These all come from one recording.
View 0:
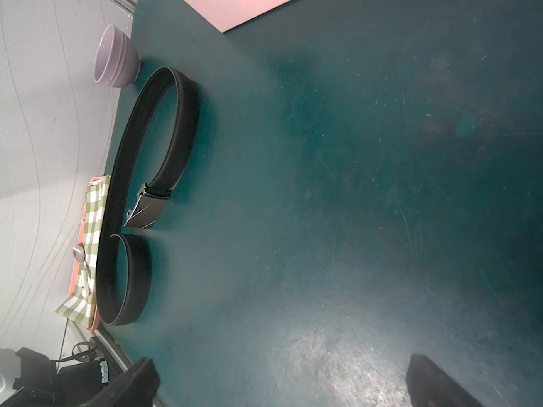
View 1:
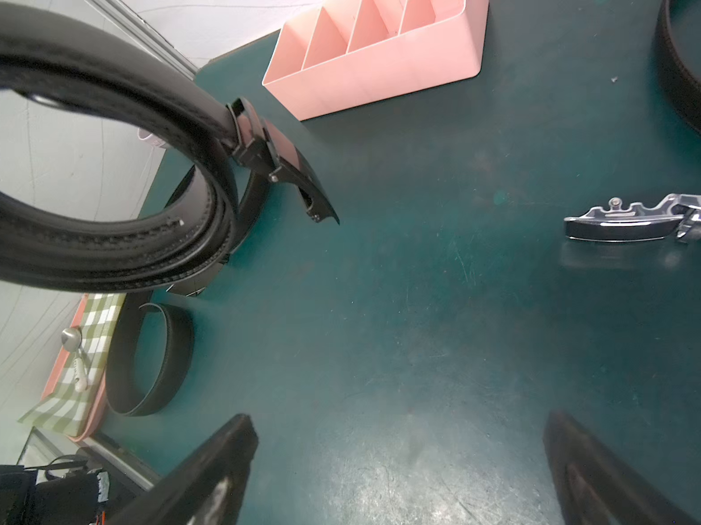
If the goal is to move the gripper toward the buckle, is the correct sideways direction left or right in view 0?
Left
